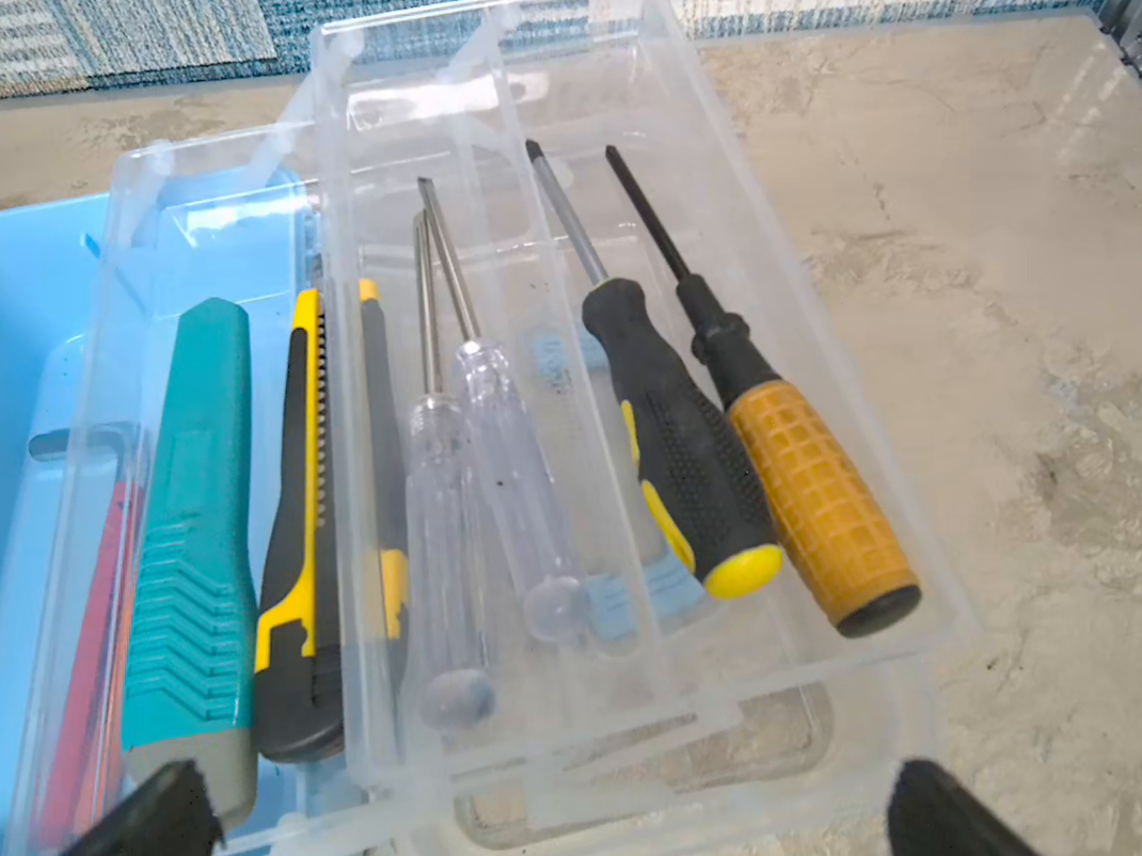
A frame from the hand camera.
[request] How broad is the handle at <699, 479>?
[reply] 2.2 cm
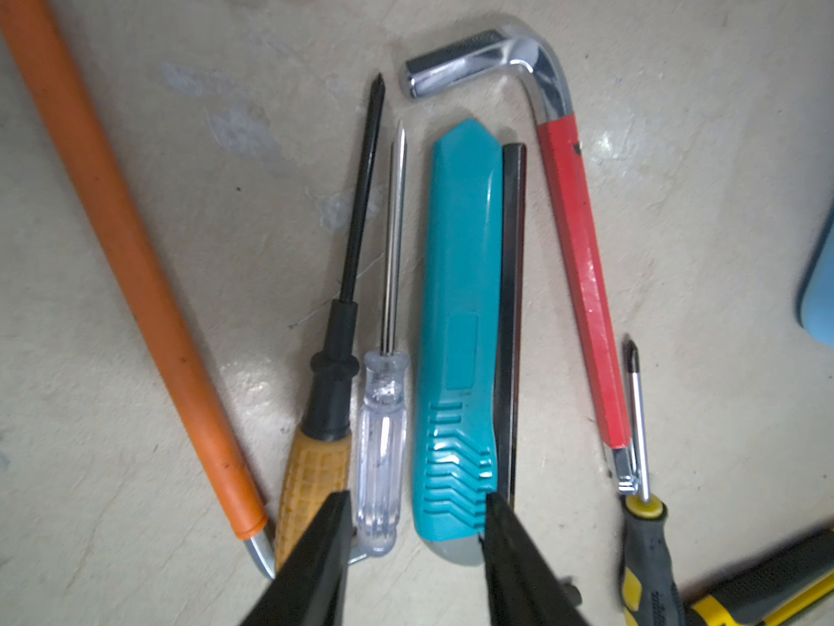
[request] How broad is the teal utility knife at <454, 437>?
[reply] 2.7 cm
